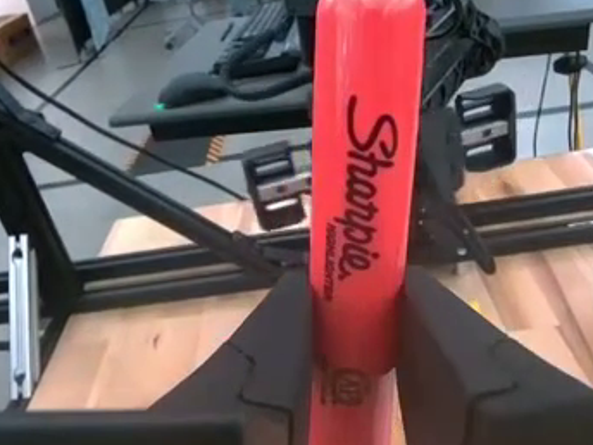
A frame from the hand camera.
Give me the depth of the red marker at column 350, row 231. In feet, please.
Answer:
0.3
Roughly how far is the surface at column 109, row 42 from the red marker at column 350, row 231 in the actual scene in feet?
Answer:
17.9
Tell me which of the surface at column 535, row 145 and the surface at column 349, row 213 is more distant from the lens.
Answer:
surface at column 535, row 145
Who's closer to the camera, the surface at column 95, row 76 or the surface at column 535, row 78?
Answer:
surface at column 535, row 78
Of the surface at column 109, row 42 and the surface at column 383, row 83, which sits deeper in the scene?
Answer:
surface at column 109, row 42
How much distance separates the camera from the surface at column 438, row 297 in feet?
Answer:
0.3
